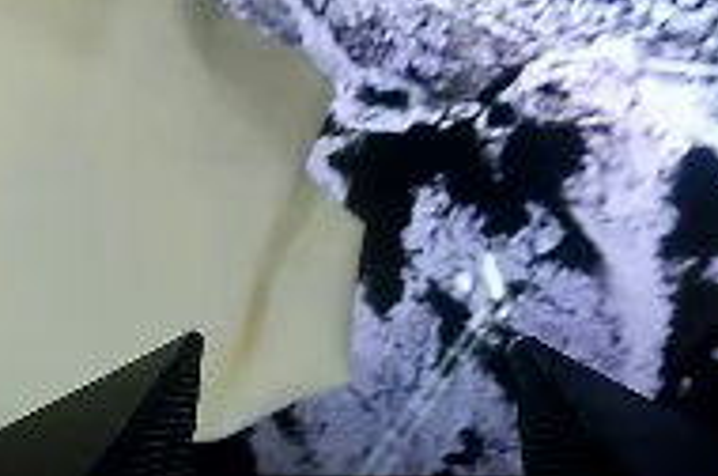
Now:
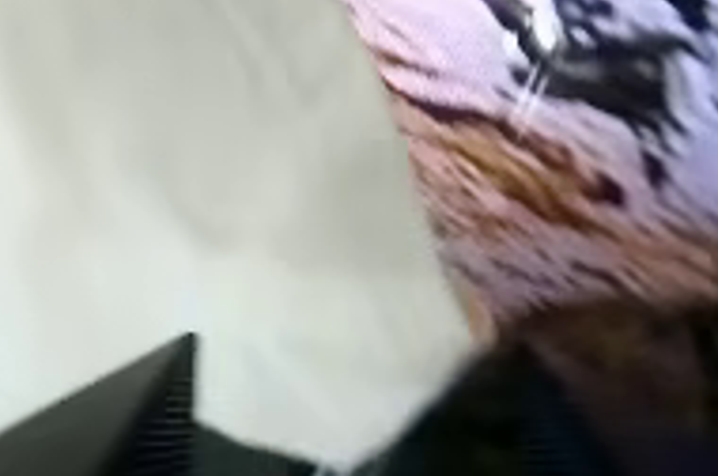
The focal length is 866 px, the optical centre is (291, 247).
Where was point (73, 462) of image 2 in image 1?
on the gripper
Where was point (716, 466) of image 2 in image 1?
on the gripper
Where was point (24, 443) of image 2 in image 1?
on the gripper
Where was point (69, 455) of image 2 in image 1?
on the gripper
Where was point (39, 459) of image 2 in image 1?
on the gripper
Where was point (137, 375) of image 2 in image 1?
on the gripper
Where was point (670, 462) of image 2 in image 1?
on the gripper
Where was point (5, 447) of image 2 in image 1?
on the gripper
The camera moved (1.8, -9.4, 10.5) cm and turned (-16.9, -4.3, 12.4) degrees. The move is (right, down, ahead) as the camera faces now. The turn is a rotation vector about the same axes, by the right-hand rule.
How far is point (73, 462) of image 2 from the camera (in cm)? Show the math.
In image 1: it moves with the camera, so can't triangulate
Estimated depth ≈ 12.8 cm
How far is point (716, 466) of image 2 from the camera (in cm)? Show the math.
In image 1: it moves with the camera, so can't triangulate
Estimated depth ≈ 11.7 cm
